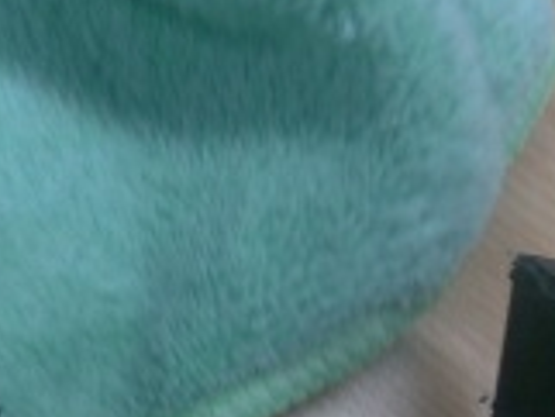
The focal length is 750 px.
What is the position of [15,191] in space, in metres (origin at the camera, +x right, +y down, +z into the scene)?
(-0.041, -0.003, 0.114)

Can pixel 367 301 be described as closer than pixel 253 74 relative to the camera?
Yes

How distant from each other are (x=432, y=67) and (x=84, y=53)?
0.058 meters

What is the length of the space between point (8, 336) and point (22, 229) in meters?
0.019

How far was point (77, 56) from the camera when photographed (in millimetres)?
128

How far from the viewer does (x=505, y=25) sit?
0.131m

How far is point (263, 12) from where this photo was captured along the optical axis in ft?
0.403

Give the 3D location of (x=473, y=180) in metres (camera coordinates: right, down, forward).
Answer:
(0.027, -0.004, 0.112)

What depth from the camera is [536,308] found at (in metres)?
0.090

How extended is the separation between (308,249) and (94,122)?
0.139 feet

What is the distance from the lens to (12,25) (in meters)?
0.131

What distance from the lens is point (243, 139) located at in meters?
0.120

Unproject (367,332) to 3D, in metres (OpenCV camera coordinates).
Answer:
(0.013, 0.018, 0.112)

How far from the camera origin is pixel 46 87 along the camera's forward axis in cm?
12.6

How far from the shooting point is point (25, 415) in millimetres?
93

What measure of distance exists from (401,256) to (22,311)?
53mm

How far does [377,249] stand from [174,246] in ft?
0.094

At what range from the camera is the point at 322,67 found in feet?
0.397

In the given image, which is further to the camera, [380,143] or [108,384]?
[380,143]

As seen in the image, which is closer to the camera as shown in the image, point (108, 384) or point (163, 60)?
point (108, 384)
